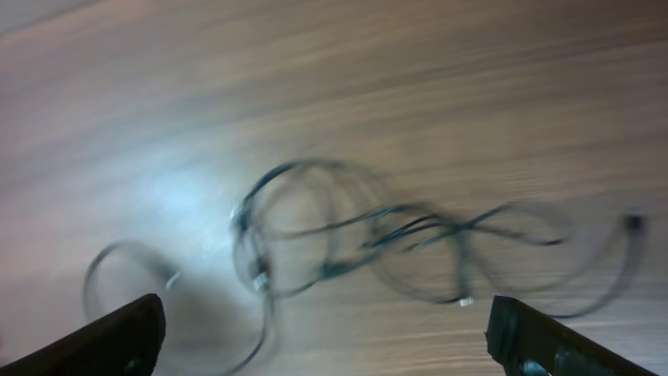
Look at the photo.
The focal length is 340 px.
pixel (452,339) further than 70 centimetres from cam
no

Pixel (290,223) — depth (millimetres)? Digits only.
398

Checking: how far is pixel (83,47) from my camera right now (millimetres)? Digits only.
491

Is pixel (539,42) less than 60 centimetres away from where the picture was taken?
yes

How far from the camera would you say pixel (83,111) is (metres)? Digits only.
0.480

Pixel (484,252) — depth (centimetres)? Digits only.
35.0

